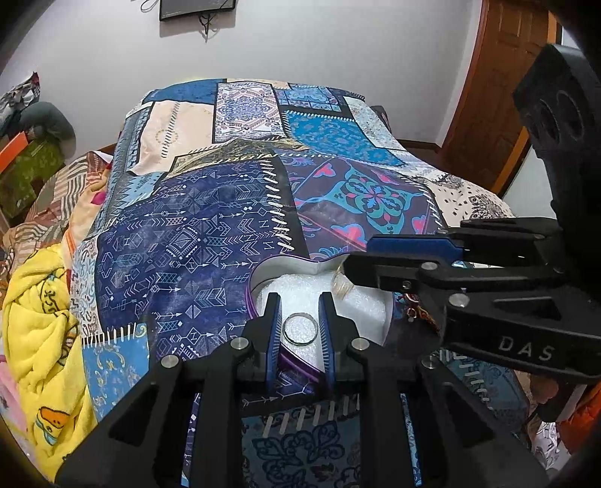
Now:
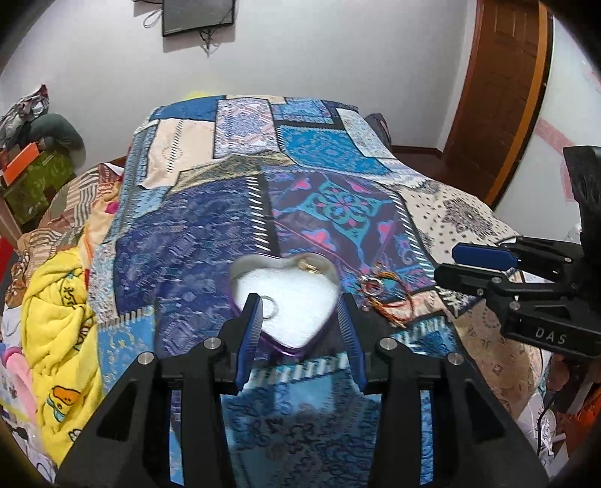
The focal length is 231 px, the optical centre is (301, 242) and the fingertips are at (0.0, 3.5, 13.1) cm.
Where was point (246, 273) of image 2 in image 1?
[271, 281]
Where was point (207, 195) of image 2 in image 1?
[211, 180]
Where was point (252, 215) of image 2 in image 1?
[270, 205]
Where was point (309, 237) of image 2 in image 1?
[340, 233]
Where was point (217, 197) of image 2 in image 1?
[224, 182]
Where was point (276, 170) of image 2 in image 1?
[292, 154]
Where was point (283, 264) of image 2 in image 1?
[317, 268]
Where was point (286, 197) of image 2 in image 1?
[308, 185]
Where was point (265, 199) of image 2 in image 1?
[284, 186]
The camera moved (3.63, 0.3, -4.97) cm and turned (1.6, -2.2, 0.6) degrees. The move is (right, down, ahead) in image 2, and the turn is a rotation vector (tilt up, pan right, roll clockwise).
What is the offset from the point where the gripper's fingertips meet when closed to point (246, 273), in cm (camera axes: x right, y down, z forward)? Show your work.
Match in image 1: (271, 281)
Lens distortion: small
Corrected for the turn = (271, 281) rotated by (-1.6, 2.2, -0.6) degrees = (280, 288)
Shift in x = 280 - 246 = 34 px
Pixels from centre = 280 - 301 = -21 px
Depth = (focal length × move right - pixels from centre × move ahead) / shift = (231 × 3.63 - (-21) × (-4.97)) / 34 = (838.53 - 104.37) / 34 = 734.16 / 34 = 21.6 cm
Right of the camera = (x - centre x) × depth / focal length = (246 - 301) × 21.6 / 231 = -5.1 cm
Down from the camera = (y - centre y) × depth / focal length = (273 - 242) × 21.6 / 231 = 2.9 cm
From the fingertips = (right, down, depth) - fingertips = (-5.1, 2.9, 21.6) - (0.0, 3.5, 13.1) = (-5.1, -0.6, 8.5) cm
Between the fingers? no
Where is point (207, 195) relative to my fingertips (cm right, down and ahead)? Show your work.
Match in image 1: (211, 180)
Lens distortion: too large to triangulate
Depth by eye ≈ 28.0 cm
Right of the camera ≈ -12.3 cm
Down from the camera ≈ -6.1 cm
From the fingertips = (right, down, depth) - fingertips = (-12.3, -6.1, 28.0) - (0.0, 3.5, 13.1) = (-12.3, -9.6, 14.9) cm
Between the fingers? no
